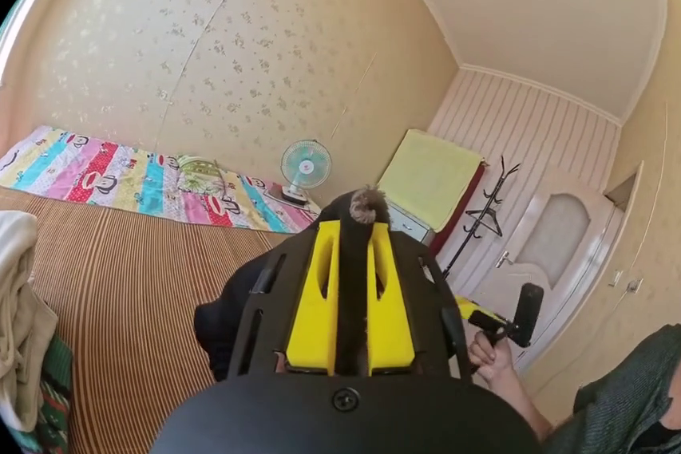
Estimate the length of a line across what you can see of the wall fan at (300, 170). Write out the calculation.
Real size ≈ 37.8 cm
Opposite edges: (281, 163), (324, 180)
Size in the image = √((324 - 281)² + (180 - 163)²) = 46 px
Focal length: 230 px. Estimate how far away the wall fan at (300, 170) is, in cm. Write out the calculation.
Depth = focal length · real size / size in the image = 230 · 37.8 / 46 = 189.0 cm
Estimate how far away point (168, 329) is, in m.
0.436
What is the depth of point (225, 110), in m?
1.402
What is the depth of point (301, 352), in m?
0.062
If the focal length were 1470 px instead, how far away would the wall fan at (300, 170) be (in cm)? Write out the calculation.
Depth = focal length · real size / size in the image = 1470 · 37.8 / 46 = 1208.0 cm
